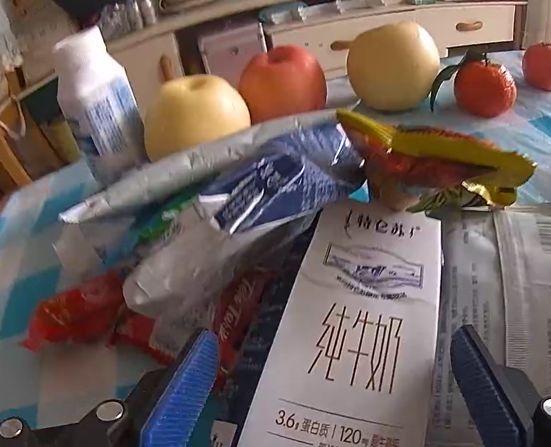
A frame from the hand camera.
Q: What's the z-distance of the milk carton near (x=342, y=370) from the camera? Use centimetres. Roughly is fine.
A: 11
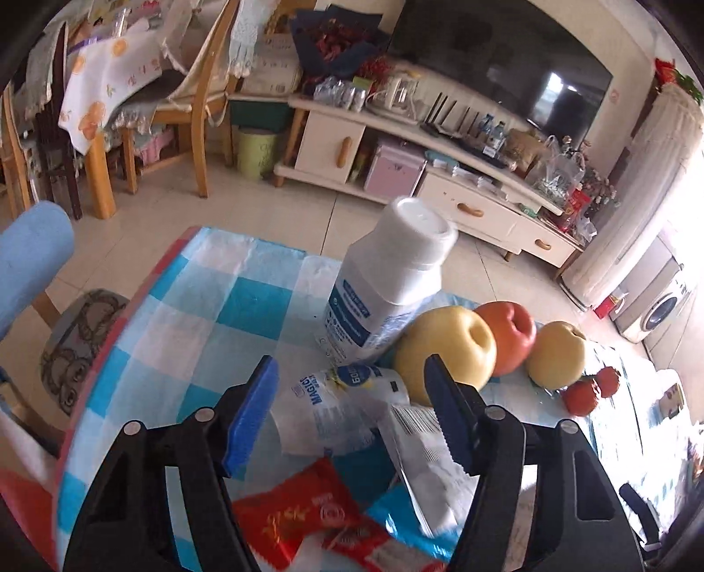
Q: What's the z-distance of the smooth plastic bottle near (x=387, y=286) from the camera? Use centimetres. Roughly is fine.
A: 14
